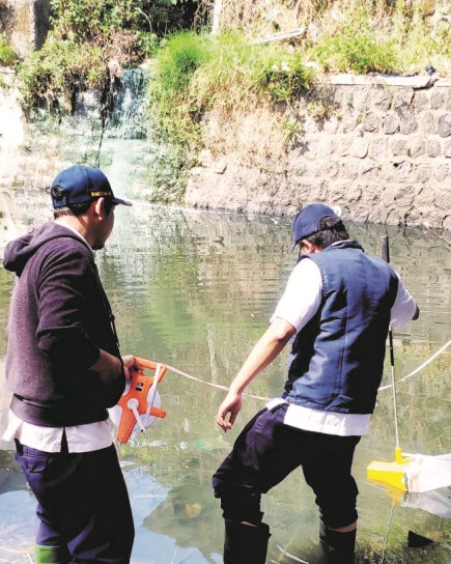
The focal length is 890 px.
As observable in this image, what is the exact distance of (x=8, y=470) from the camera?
5.10 m

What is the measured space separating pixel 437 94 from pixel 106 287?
17.6ft

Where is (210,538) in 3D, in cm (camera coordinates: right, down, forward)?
(-7, 126, 437)

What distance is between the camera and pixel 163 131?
13.8 metres

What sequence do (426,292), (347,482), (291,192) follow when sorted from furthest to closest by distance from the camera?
1. (291,192)
2. (426,292)
3. (347,482)

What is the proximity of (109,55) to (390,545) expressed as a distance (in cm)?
1185

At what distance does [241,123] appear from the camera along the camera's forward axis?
13.0 metres

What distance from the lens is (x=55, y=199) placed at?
3.15 m

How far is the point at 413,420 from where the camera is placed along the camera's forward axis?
5864 millimetres

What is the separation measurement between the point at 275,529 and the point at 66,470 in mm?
1724

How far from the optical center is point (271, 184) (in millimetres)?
12768

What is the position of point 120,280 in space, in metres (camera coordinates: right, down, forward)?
(-1.10, -0.02, 9.33)

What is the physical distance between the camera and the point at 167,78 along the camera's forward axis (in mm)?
13775

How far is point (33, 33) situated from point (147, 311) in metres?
8.58

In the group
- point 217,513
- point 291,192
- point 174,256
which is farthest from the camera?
point 291,192

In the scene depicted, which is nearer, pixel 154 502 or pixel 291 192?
pixel 154 502

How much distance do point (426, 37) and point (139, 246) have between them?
5261mm

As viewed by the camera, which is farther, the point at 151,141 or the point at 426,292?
the point at 151,141

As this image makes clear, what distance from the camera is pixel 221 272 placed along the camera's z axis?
380 inches

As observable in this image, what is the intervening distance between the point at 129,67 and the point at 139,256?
17.3 feet

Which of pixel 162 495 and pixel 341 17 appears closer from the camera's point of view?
pixel 162 495

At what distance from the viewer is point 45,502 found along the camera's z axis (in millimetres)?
3154

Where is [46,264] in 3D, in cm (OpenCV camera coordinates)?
(-60, -6, 296)
